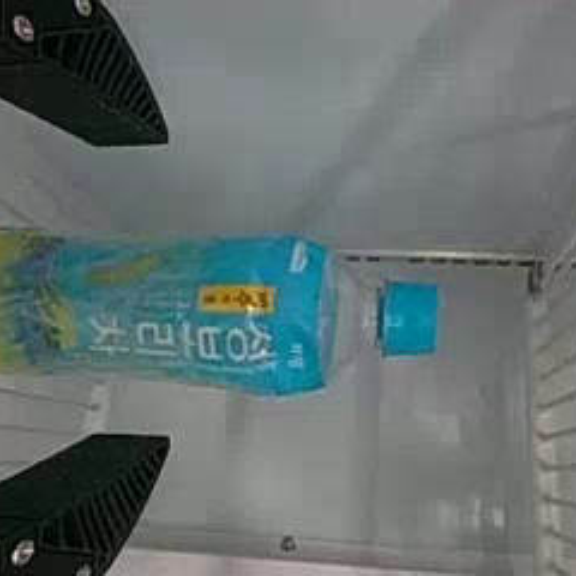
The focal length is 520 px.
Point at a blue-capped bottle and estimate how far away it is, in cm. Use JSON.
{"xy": [190, 315], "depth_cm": 19.2}
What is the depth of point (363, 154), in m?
0.238
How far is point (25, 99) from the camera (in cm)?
13.3
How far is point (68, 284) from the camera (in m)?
0.198
